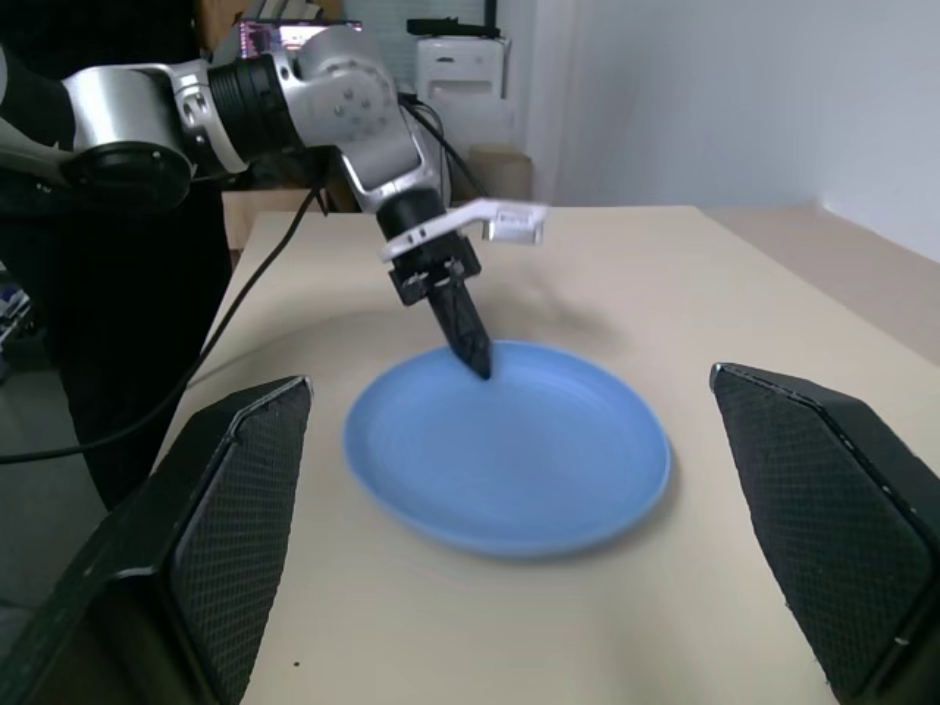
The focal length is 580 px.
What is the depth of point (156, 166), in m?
0.332
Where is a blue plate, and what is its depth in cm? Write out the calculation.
Position in the image: (536, 461)
Endpoints: (345, 450), (667, 450)
Size in the image = 667 - 345 = 322 px
Physical size ≈ 18.5 cm
Depth = focal length × physical size / size in the image = 580 × 18.5 / 322 = 33.3 cm
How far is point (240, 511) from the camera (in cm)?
7.1
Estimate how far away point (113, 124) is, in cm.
31.8
